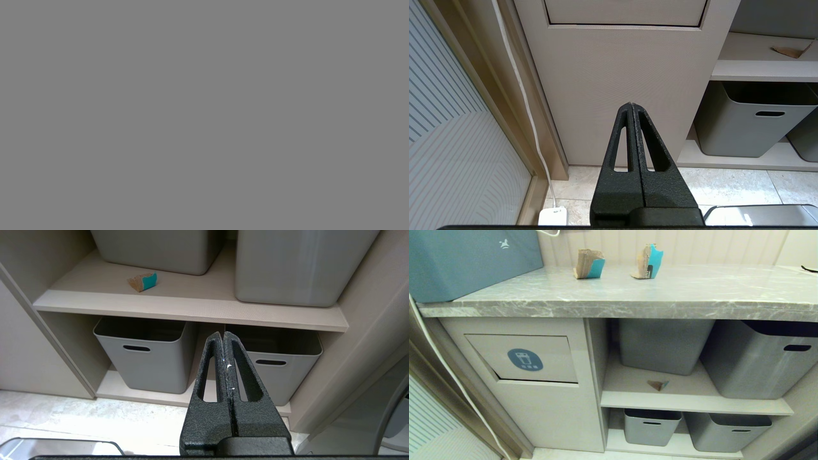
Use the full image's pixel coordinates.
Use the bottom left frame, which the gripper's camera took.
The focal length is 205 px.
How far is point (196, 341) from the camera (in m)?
0.819
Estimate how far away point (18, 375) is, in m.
0.701
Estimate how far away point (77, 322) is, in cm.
62.6
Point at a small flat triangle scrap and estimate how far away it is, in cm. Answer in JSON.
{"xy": [143, 281], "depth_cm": 49.8}
